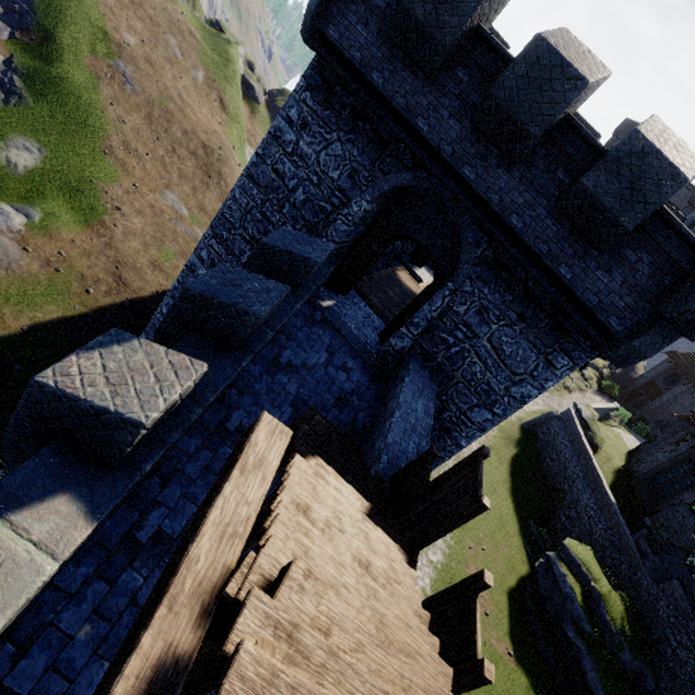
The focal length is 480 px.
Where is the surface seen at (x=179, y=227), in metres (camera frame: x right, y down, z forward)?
(-10.01, -7.10, 29.09)

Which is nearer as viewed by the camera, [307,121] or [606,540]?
[307,121]

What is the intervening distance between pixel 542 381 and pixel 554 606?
66.4 feet

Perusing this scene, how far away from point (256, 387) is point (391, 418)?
2.89 meters

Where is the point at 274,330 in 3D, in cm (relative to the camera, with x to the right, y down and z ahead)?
(-139, -32, 923)

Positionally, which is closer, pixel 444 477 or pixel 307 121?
pixel 444 477

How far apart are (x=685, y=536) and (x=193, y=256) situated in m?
34.6

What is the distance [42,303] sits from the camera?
20.2 m

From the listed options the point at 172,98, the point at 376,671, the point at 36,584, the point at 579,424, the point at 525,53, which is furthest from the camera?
the point at 579,424

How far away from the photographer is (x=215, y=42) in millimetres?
43362

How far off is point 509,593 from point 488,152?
2443 centimetres

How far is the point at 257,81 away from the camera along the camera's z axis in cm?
6102

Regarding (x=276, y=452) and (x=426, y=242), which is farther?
(x=426, y=242)

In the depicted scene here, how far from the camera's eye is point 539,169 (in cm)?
1001

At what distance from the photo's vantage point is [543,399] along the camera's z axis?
1929 inches

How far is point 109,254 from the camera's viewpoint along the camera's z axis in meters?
23.8

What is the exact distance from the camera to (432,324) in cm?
1230

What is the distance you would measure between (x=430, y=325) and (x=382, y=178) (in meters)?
3.81

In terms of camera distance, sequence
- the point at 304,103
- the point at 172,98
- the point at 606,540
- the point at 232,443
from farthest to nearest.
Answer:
1. the point at 172,98
2. the point at 606,540
3. the point at 304,103
4. the point at 232,443

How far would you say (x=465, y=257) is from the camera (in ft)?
37.7

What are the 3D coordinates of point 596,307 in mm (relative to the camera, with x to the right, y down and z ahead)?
(5242, -822, 10162)

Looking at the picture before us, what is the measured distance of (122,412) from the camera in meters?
4.93

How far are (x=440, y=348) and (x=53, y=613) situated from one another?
9.59 meters
